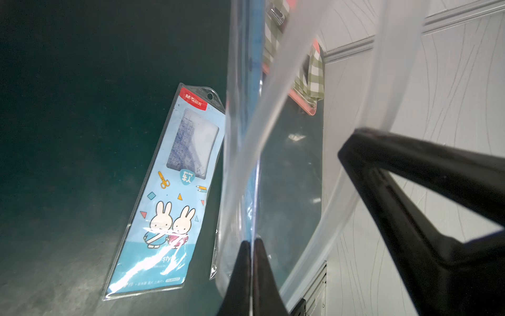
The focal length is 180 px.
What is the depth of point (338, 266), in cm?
64.6
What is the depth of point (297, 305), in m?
0.478
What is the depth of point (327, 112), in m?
0.683
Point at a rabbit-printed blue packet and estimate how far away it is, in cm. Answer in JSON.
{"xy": [156, 247], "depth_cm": 19.3}
